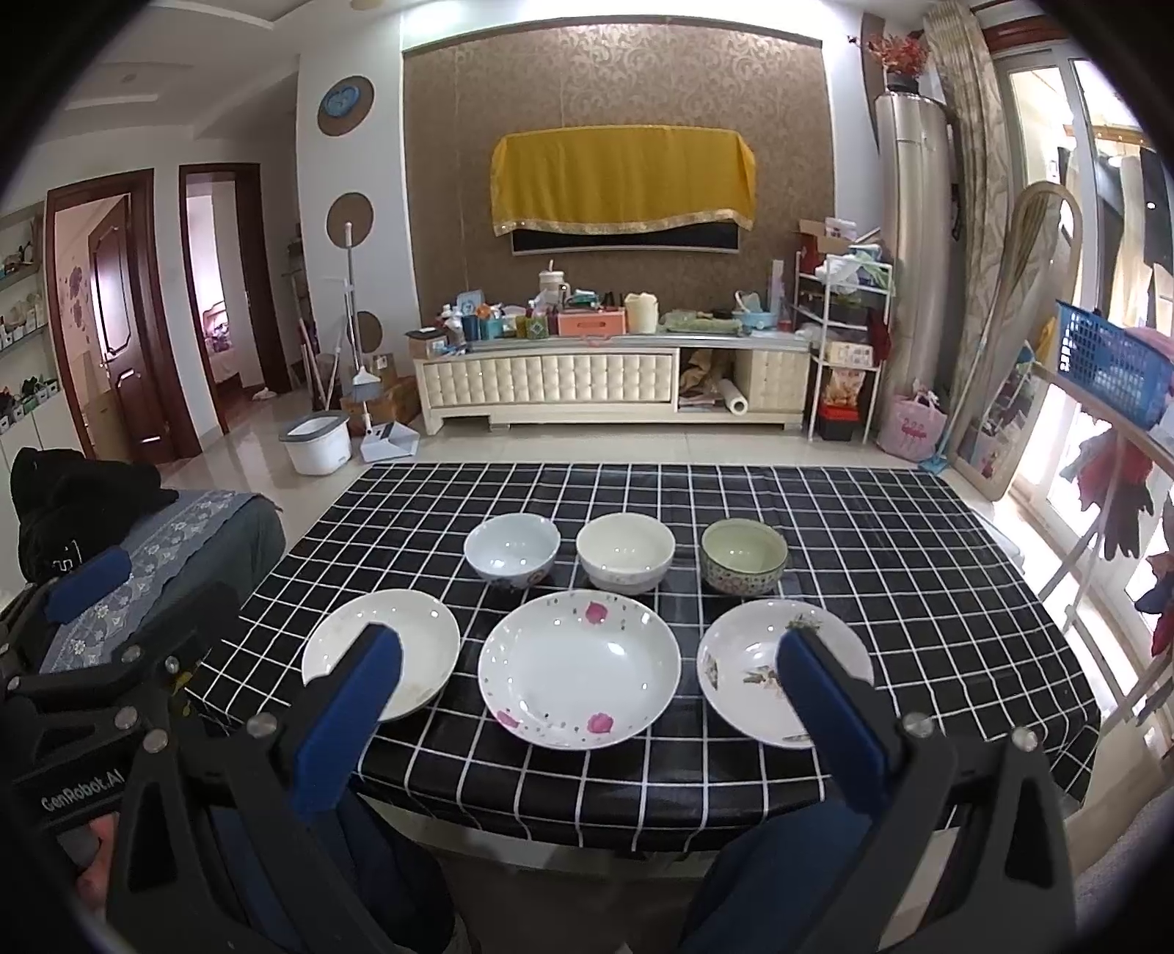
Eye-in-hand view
- the leaf-patterned plate at [756, 675] compared to the green bowl at [744, 556], nearer: the leaf-patterned plate
- which nearer the plain white plate at [427, 649] or the pale blue bowl at [511, 549]: the plain white plate
- camera range to the cream bowl at [624, 550]: 21.5 inches
- the pale blue bowl at [511, 549] grip opening: 4.4 inches
- camera range to the black checked table: 25.2 inches
- estimated depth of the pink-flowered plate at [580, 668]: 16.6 inches
